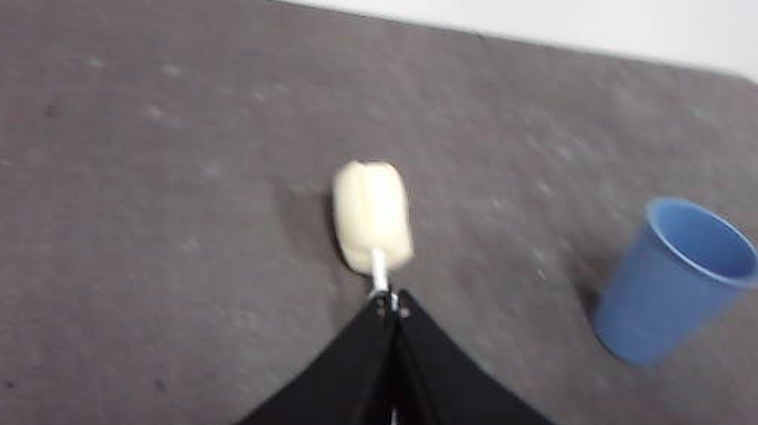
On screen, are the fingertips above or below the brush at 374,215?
below

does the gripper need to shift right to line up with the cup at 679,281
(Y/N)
Y

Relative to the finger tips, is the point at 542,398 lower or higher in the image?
lower

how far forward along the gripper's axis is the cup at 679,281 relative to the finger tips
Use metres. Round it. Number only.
0.26

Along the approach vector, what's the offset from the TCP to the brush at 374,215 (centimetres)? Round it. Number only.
31

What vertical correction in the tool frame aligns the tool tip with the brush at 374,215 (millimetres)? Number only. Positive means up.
-113

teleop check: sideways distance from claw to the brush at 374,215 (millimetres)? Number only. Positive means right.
-12

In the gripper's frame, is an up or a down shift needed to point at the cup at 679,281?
down

